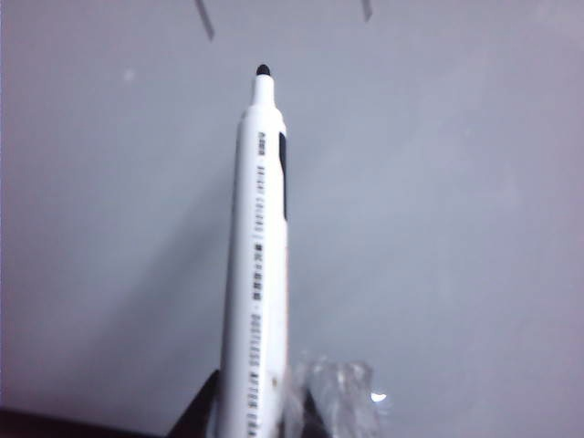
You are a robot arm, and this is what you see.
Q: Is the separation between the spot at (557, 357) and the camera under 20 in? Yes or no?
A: Yes.
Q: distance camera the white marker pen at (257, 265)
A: That's 3.8 in.
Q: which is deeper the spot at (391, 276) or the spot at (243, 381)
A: It would be the spot at (391, 276).
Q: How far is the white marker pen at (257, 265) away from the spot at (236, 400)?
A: About 1.1 in, straight-line.
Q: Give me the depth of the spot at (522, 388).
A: The camera is 13.4 in from the spot at (522, 388).
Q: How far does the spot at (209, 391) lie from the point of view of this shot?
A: Approximately 3.4 in.
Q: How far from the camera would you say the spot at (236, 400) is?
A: Somewhere near 3.3 in.
